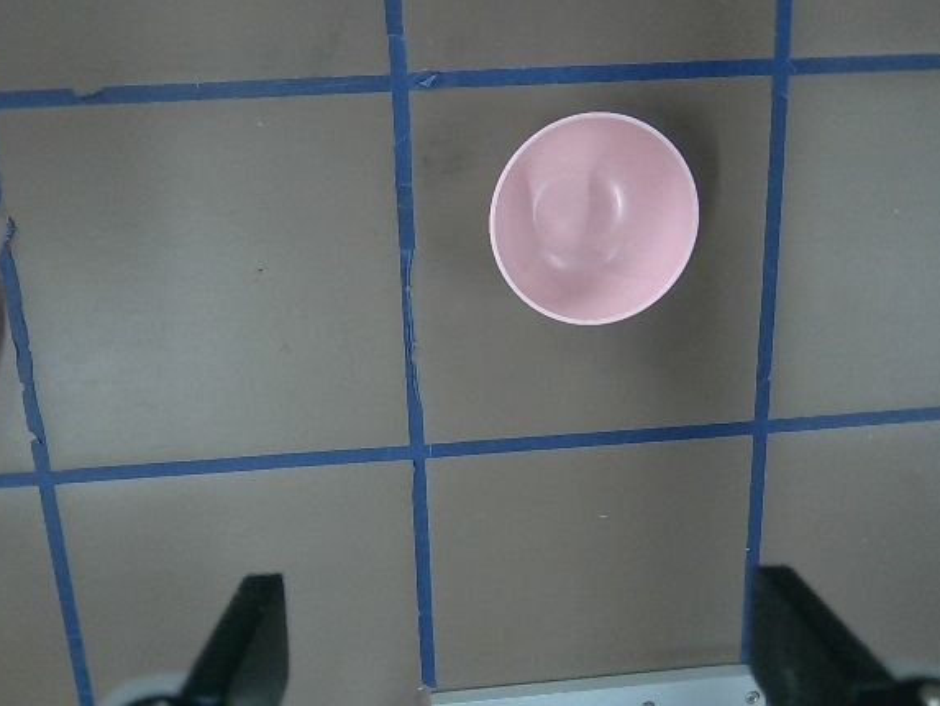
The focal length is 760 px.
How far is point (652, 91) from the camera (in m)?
0.47
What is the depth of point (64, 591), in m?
0.51
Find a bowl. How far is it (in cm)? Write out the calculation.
Location: (593, 212)
Endpoints: (593, 112), (593, 324)
Size in the image = 324 - 112 = 212 px
Real size: about 12.0 cm
Depth = focal length * real size / size in the image = 760 * 12.0 / 212 = 43.0 cm
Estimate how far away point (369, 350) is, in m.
0.49
